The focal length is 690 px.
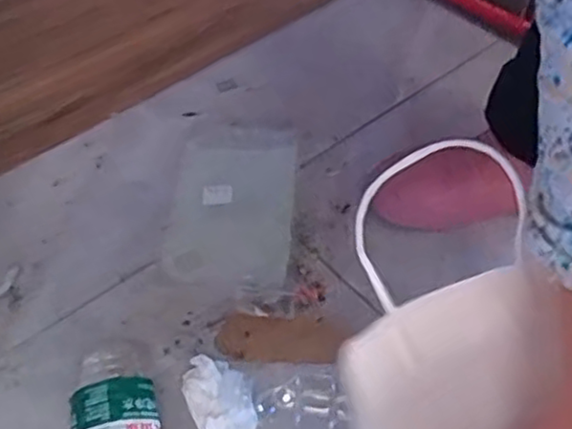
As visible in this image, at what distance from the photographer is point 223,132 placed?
2.765ft

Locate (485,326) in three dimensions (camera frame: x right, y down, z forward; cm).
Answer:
(12.0, 6.8, 42.8)

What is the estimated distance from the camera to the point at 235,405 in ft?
1.985

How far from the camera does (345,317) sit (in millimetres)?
674

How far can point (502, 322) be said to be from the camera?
429mm

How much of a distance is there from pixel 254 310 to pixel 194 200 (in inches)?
6.11

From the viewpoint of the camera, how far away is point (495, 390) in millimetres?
434

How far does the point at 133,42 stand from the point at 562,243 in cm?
77.3

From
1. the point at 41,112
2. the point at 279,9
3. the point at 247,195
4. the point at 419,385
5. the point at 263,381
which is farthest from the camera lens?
the point at 279,9

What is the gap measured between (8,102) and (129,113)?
0.172 m

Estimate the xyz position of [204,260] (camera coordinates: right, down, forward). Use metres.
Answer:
(-0.086, 0.048, 0.720)

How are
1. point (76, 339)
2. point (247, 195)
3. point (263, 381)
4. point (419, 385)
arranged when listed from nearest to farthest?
point (419, 385) → point (263, 381) → point (76, 339) → point (247, 195)

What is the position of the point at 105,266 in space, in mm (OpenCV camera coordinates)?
(-192, 55, 718)

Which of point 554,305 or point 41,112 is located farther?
point 41,112

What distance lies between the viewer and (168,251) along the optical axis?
0.727 meters

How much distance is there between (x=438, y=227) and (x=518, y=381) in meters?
0.330

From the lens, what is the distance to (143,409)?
57.7 cm

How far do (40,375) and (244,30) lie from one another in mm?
581

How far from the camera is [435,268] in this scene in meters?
0.717

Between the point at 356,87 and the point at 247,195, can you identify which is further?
the point at 356,87

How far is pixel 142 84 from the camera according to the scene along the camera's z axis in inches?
36.09

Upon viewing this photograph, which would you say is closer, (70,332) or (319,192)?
(70,332)

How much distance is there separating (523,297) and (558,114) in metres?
0.146
